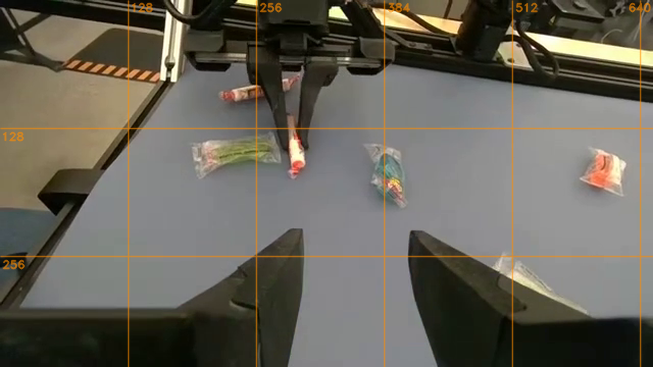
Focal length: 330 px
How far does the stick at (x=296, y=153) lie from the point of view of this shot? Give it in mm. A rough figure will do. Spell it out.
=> Two hundred eighty-eight millimetres
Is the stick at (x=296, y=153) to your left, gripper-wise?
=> Yes
